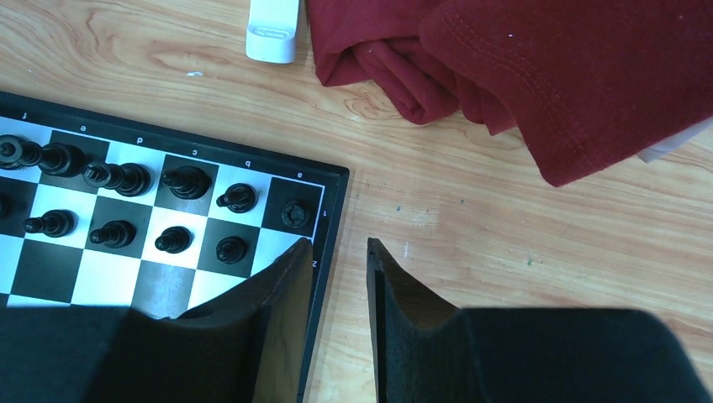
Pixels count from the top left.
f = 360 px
Left or right of the gripper: the board at (60, 272)?
Left
To grab the red cloth at (590, 70), do I steer left or right?
Right
